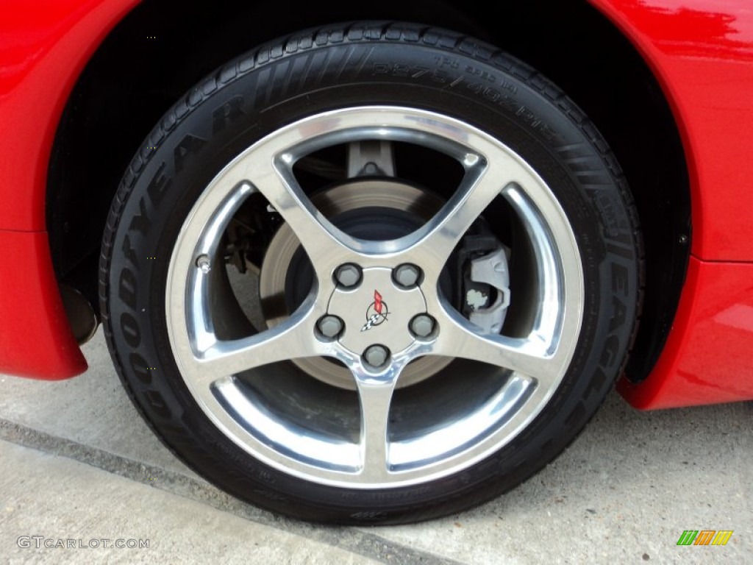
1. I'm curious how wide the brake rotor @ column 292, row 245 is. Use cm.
About 29.3 centimetres
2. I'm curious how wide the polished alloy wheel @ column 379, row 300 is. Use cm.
About 52.2 centimetres
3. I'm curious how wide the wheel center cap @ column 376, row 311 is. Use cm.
About 12.3 centimetres
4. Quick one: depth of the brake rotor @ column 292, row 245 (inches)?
About 53.5 inches
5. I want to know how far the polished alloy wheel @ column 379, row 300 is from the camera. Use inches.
About 48.8 inches
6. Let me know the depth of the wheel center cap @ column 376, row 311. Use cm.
About 124.7 centimetres
